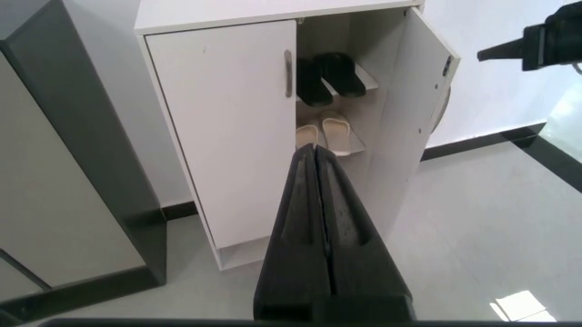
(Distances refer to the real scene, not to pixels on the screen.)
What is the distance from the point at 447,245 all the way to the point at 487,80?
64.6 cm

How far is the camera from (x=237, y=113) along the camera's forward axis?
1.895 feet

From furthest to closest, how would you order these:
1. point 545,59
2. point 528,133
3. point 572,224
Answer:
1. point 528,133
2. point 572,224
3. point 545,59

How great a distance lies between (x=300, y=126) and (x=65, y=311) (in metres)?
0.868

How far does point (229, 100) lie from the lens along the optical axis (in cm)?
55.5

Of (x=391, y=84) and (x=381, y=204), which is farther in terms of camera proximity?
(x=381, y=204)

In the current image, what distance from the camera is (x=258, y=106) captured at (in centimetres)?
58.1

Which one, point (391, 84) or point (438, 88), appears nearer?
point (438, 88)

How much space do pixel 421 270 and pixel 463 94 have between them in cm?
67.8

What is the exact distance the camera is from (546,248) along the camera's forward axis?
3.433 ft

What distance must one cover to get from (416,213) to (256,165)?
2.390 feet

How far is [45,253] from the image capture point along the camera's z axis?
0.685m

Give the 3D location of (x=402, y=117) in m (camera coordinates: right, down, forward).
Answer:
(0.255, -0.115, 0.669)

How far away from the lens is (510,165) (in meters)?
1.297

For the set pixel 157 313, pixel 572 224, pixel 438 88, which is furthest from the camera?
pixel 572 224

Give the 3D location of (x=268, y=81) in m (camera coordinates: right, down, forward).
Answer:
(-0.039, -0.162, 0.551)

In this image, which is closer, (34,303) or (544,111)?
(34,303)

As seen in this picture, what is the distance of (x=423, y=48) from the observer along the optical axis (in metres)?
0.554

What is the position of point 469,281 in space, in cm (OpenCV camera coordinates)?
(58.3, 36.5, 95.4)

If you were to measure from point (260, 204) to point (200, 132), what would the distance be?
0.275m

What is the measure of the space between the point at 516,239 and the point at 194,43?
48.29 inches

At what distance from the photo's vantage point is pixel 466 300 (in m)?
0.914

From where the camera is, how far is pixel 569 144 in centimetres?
122.9
